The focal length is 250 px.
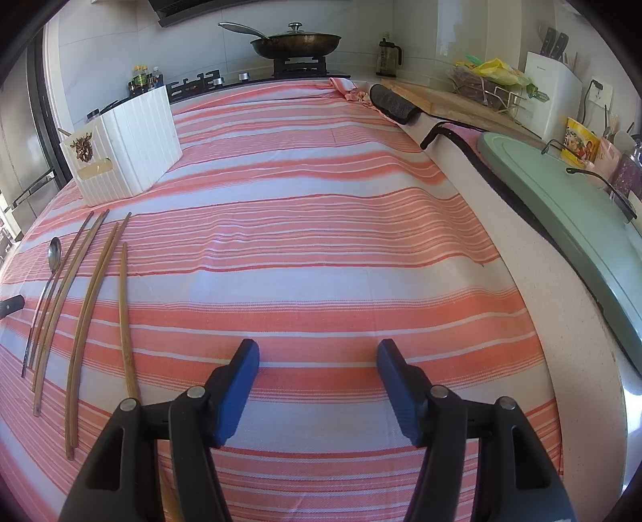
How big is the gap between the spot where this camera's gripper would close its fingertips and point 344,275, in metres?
0.046

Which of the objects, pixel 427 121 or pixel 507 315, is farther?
pixel 427 121

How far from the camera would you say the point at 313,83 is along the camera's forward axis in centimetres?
48.0

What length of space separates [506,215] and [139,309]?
0.259m

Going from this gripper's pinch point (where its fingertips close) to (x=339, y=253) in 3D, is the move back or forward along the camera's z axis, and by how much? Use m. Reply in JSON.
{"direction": "forward", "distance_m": 0.033}

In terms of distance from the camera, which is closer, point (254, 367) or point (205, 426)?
point (205, 426)

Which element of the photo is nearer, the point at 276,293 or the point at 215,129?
the point at 276,293

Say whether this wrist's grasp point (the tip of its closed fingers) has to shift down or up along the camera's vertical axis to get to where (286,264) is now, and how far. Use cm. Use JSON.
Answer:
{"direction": "up", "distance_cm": 4.5}

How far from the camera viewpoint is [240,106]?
0.486 meters

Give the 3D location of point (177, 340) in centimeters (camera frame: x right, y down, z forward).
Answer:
(-8.2, 3.7, 12.5)

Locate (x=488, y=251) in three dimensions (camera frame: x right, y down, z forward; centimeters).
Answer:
(12.7, -1.9, 14.9)

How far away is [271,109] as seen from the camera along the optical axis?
1.465 ft

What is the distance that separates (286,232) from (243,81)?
0.726 meters

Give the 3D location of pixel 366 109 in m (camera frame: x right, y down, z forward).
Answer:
(0.106, -0.353, 0.424)

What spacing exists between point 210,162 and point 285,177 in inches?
4.96

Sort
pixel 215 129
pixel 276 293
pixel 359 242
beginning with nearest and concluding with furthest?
pixel 276 293
pixel 359 242
pixel 215 129

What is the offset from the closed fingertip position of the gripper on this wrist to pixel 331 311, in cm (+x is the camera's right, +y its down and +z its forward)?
(0.7, -1.8, 0.7)

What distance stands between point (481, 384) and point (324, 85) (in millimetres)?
663

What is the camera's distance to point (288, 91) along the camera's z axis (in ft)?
1.604

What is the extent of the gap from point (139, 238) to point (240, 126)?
294 millimetres

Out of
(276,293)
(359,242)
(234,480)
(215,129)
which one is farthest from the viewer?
(215,129)

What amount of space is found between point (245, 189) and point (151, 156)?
16.2 centimetres

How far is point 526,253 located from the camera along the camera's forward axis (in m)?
0.111

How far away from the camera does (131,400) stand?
61 millimetres

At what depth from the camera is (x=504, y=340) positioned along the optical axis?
10.8 centimetres

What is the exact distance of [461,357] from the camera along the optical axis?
0.360ft

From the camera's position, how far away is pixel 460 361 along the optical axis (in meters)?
0.109
